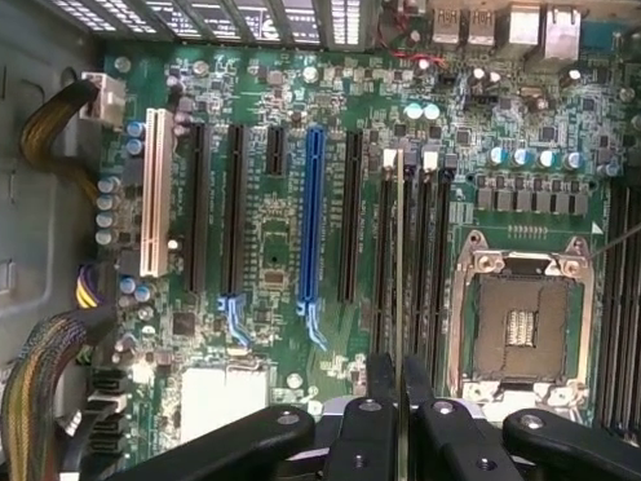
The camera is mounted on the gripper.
Need depth of pixel (x=5, y=38) from the camera.
A: 479 millimeters B: 139 millimeters C: 317 millimeters D: 210 millimeters
-> D
Need depth of pixel (x=334, y=44) from the camera.
A: 256 millimeters B: 146 millimeters
-> A
Need depth of pixel (x=164, y=31) from the camera.
A: 74 millimeters B: 137 millimeters C: 256 millimeters D: 40 millimeters
-> C
Need depth of pixel (x=273, y=85) from the camera.
A: 154 millimeters B: 469 millimeters C: 269 millimeters
-> C
Need depth of pixel (x=423, y=426) from the camera.
A: 108 millimeters B: 66 millimeters
-> A
Need depth of pixel (x=127, y=219) from the camera.
A: 2167 millimeters B: 548 millimeters C: 1089 millimeters D: 275 millimeters
-> D
